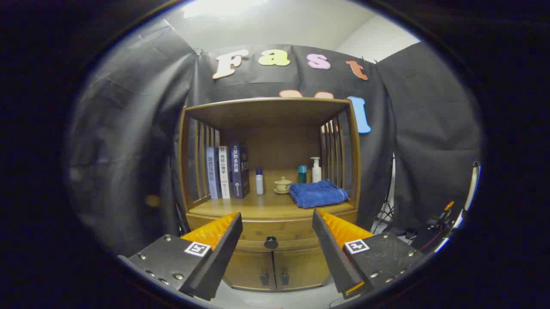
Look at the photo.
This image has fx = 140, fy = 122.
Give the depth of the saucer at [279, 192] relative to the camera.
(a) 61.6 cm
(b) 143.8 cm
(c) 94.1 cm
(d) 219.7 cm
a
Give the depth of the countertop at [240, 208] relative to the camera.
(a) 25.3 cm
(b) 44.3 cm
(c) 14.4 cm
b
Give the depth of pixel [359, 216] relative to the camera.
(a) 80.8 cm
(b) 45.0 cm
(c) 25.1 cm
a
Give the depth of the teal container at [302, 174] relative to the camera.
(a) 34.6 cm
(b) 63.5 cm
b
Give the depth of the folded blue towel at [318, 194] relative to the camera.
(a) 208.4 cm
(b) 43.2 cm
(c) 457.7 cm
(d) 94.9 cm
b
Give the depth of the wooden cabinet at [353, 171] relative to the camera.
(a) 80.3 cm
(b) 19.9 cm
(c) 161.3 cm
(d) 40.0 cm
d
